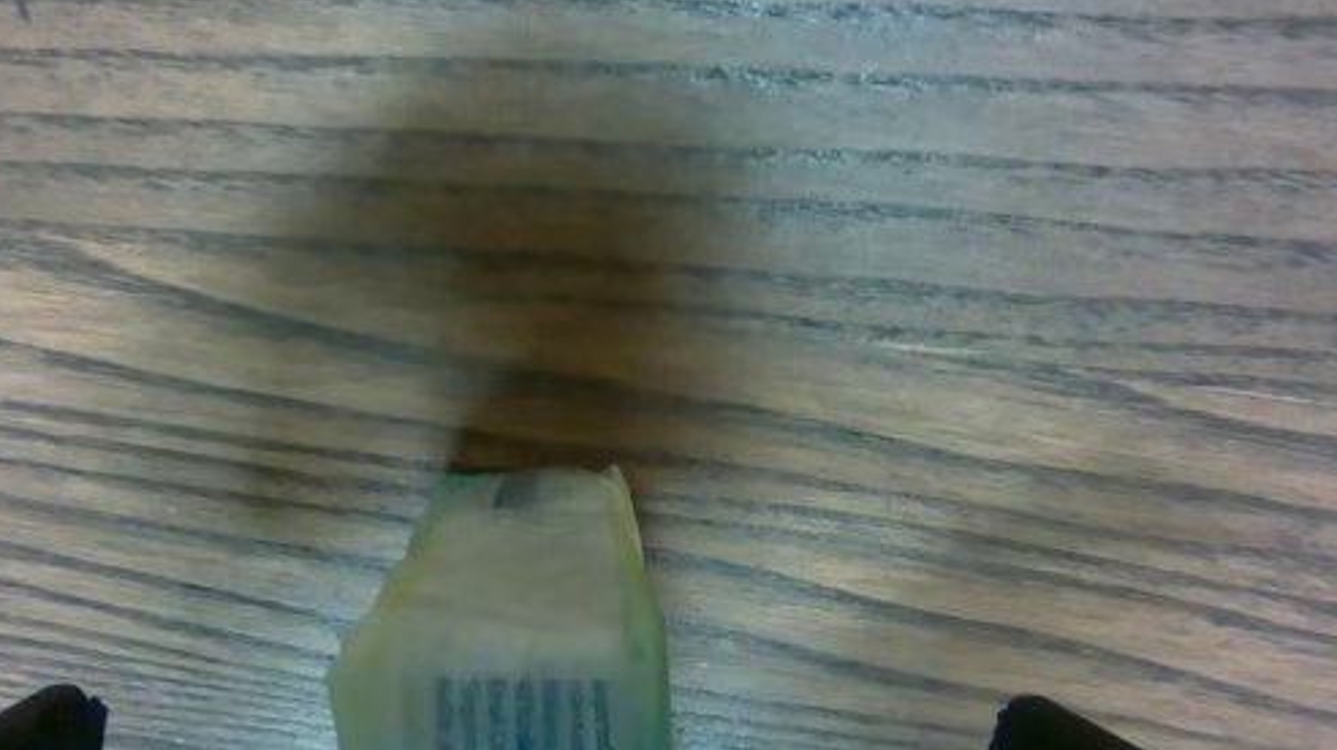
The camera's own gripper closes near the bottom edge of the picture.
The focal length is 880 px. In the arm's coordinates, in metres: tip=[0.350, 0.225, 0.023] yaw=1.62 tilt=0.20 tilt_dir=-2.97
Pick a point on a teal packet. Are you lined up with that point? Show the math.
Teal packet: pixel (501, 667)
Going straight down, the gripper lands at: (566, 738)
Gap right in the image ≈ -0.006 m
Gap up in the image ≈ 0.012 m
Image right, in the arm's axes = (cos(yaw), sin(yaw)) = (cos(1.62), sin(1.62)) = (-0.049, 0.999)
Image up, in the arm's axes = (-sin(yaw), cos(yaw)) = (-0.999, -0.049)
Move = gap right * image right + gap up * image up = -0.006 * (-0.049, 0.999) + 0.012 * (-0.999, -0.049) = (-0.012, -0.007) m
Goal = tip + move = (0.350, 0.225) + (-0.012, -0.007) = (0.338, 0.218) m
Length of the move = sqrt((-0.012)^2 + (-0.007)^2) = 0.014 m
Lined up (within 0.02 m)? 0.014 < 0.02, so yes
